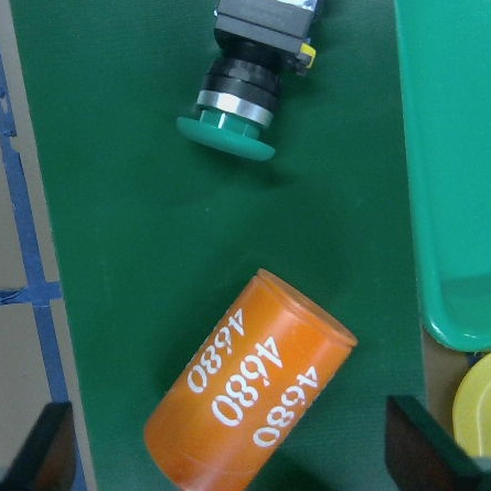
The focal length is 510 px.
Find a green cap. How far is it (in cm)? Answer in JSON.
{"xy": [228, 132], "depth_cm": 18.5}
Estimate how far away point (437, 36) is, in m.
0.264
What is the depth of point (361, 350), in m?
0.217
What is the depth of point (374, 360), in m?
0.218
